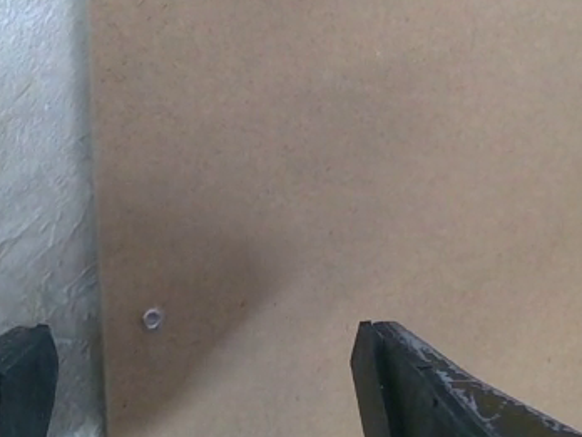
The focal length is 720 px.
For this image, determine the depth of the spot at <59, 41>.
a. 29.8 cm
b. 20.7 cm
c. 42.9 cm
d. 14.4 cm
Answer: d
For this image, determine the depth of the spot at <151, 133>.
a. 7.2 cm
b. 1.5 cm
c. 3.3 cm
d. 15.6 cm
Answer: d
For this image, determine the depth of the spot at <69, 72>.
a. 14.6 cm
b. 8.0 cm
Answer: a
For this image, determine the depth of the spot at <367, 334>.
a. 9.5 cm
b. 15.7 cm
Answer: b
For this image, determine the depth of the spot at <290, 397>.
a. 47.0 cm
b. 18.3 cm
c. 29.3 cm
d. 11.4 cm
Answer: b
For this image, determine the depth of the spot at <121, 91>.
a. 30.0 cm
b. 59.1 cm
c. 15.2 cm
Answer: c
